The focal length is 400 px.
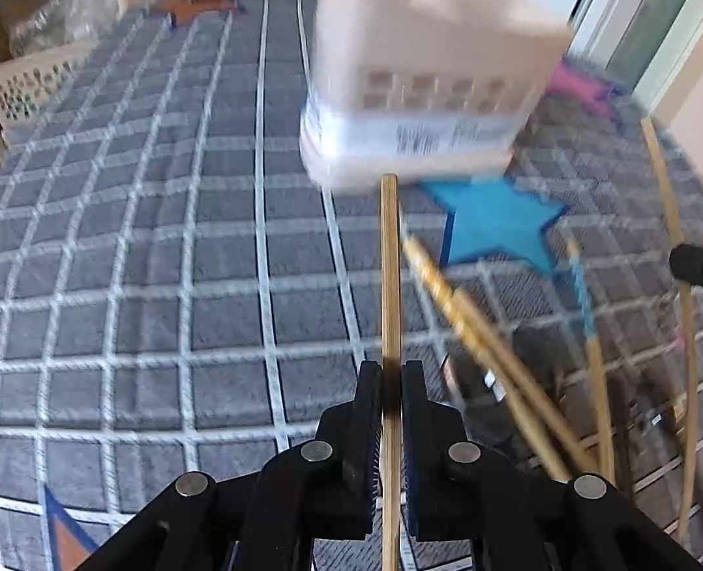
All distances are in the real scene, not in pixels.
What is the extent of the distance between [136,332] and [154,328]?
0.010 metres

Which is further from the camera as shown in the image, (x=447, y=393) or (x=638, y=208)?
(x=638, y=208)

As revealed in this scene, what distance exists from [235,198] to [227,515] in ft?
0.680

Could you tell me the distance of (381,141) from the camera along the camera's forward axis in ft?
0.759

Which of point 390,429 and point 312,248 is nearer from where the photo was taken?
point 390,429

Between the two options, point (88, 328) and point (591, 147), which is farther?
point (591, 147)

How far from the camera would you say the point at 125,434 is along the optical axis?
160 millimetres

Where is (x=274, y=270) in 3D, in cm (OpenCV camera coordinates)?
(-4.3, -0.8, 21.9)

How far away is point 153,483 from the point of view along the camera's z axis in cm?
15.1

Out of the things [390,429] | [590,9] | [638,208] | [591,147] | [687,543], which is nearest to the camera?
[390,429]

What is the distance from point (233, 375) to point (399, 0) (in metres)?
0.192

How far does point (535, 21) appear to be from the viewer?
0.210m

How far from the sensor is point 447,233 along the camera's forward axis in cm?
25.0

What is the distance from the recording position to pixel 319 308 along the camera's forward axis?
21.0cm

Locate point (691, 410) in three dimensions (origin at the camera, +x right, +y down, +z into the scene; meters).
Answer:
(0.164, 0.064, 0.138)

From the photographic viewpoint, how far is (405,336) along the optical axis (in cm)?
20.8

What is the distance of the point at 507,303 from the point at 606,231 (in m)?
0.134

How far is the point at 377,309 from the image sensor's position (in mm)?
214

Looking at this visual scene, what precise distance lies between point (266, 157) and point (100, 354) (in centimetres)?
16.8

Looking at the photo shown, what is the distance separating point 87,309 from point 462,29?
9.74 inches

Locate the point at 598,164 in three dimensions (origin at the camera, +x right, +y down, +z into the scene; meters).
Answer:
(0.241, -0.118, 0.328)

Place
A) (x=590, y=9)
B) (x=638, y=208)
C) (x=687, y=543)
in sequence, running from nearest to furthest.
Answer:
(x=687, y=543), (x=638, y=208), (x=590, y=9)

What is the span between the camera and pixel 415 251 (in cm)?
23.3
